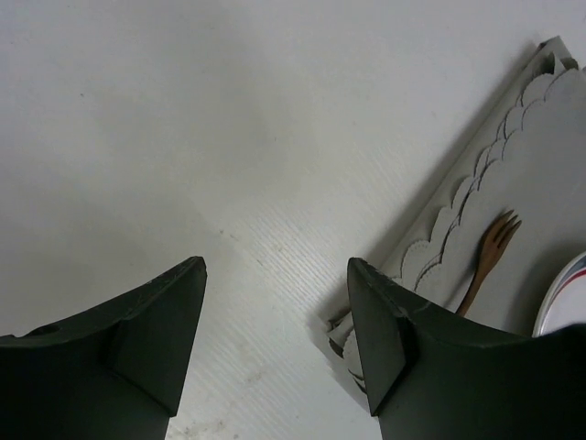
Lateral shift needed to align the end effector with the plate at 562,309?
Answer:
Should be 243 mm to the right.
Quick check: fingertips to the plate at 562,309, along the approach axis, how far?
Answer:
It's 58 mm.
